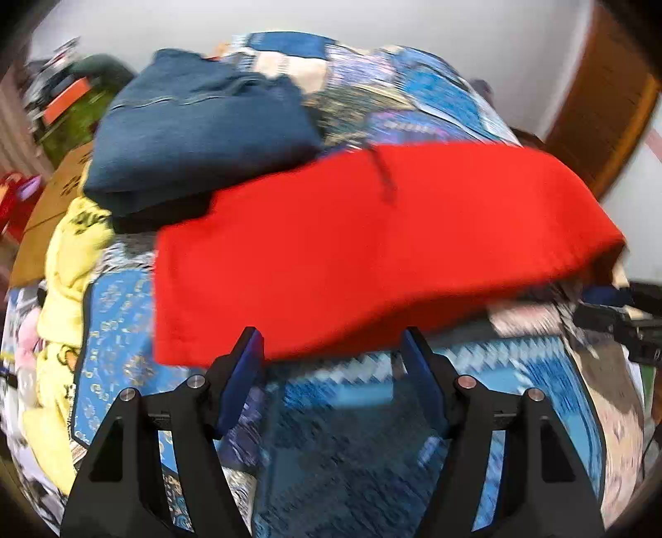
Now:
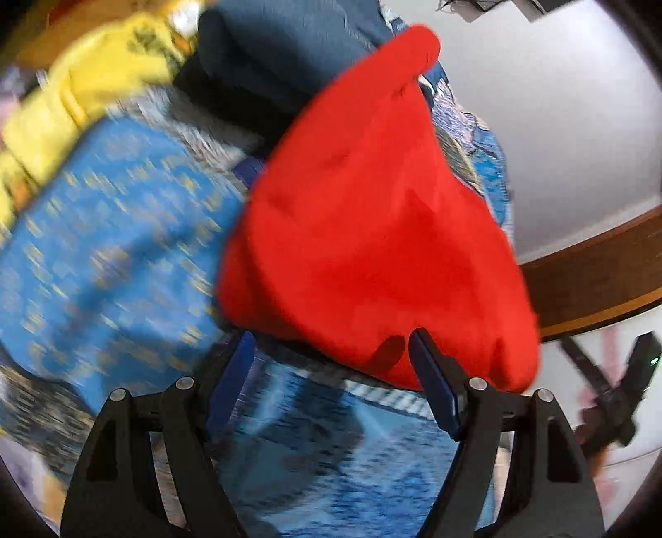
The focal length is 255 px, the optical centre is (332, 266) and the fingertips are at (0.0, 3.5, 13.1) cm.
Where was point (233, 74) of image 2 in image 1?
[134, 205]
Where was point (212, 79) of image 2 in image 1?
[127, 217]
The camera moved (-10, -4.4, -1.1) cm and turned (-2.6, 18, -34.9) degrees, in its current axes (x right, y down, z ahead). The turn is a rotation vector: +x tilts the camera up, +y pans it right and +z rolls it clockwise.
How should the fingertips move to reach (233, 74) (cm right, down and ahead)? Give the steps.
In image 1: (134, 205)
Lens distortion: too large to triangulate
Depth: about 14.4 cm
Right of the camera: about -7.7 cm
Down from the camera: about -14.9 cm
Offset = (right, down, depth) - fingertips = (-7.7, -14.9, 14.4) - (0.0, 3.5, 13.1) = (-7.7, -18.4, 1.3) cm
Between the fingers? no
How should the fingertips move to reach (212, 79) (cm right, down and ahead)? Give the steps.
In image 1: (127, 217)
Lens distortion: too large to triangulate
Depth: about 15.5 cm
Right of the camera: about -10.2 cm
Down from the camera: about -16.0 cm
Offset = (right, down, depth) - fingertips = (-10.2, -16.0, 15.5) - (0.0, 3.5, 13.1) = (-10.2, -19.5, 2.4) cm
Between the fingers? no
